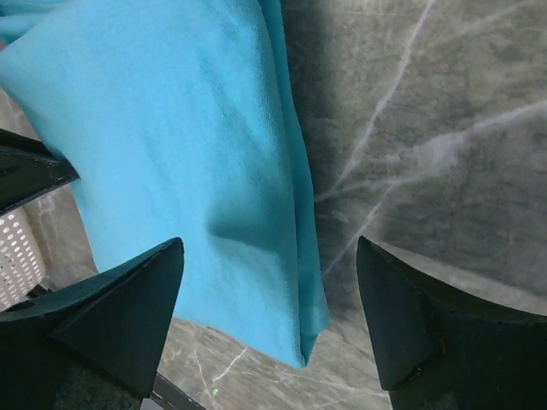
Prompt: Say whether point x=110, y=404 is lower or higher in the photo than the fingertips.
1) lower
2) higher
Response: 1

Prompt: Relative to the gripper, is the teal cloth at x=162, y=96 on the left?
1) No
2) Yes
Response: 2

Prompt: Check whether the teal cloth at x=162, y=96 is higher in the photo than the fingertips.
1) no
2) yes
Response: 2

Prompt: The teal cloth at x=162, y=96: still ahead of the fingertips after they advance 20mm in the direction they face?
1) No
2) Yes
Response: 2

